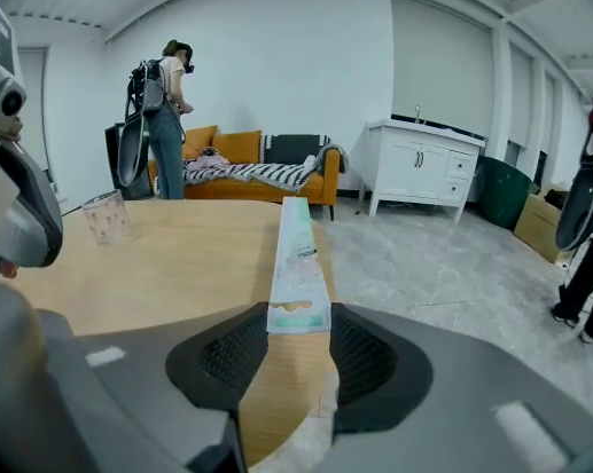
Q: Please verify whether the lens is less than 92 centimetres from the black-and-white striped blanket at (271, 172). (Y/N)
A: N.
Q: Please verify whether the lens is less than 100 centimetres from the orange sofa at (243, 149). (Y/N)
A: N.
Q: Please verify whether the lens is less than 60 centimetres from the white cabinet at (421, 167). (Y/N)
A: N.
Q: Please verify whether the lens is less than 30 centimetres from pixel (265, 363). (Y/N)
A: Y.
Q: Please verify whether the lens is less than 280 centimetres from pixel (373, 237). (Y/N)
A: Y.
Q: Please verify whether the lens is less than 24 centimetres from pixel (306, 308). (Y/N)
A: Y.
